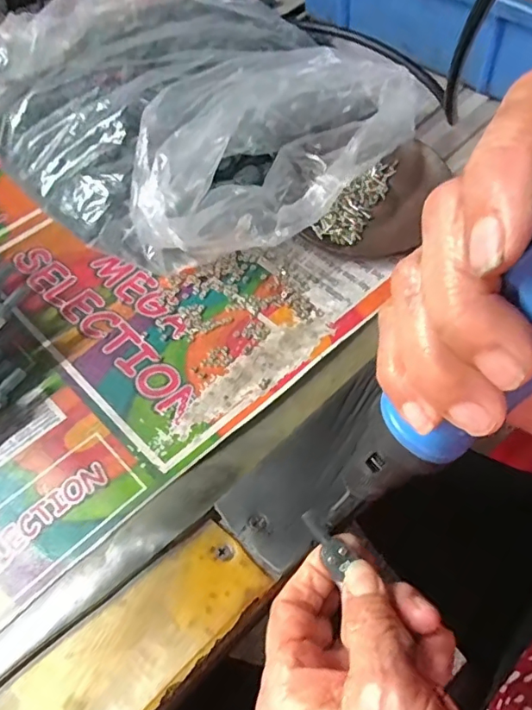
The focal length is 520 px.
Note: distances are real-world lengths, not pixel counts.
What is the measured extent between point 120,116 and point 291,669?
34.4 centimetres

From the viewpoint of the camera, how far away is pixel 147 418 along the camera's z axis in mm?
292

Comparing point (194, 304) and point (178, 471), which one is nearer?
point (178, 471)

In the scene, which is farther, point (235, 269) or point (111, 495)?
point (235, 269)

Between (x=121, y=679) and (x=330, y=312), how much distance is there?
222mm

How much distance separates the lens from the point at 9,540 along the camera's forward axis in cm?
25.7

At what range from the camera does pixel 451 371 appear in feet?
0.432

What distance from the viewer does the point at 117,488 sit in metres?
0.267

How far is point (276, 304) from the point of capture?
33.2 centimetres

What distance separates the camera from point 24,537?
258 millimetres

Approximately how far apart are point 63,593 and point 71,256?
0.727ft

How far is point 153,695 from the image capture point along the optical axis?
211mm

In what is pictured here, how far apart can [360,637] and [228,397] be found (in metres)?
0.146

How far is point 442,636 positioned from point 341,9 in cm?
51.7

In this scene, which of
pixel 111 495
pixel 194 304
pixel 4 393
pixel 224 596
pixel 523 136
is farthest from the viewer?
pixel 194 304

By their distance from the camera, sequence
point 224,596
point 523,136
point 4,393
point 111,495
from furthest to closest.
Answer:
point 4,393 → point 111,495 → point 224,596 → point 523,136

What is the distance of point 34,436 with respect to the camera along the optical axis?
29.3 cm

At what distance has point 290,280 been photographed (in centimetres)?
34.2

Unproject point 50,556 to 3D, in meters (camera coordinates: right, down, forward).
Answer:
(-0.103, 0.097, 0.251)

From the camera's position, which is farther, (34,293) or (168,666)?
(34,293)

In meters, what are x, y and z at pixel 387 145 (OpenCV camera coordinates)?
(0.081, -0.137, 0.355)

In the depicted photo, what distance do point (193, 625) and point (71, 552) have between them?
0.226 feet

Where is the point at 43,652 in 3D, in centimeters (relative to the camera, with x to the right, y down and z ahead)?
(-9.8, 13.2, 22.8)
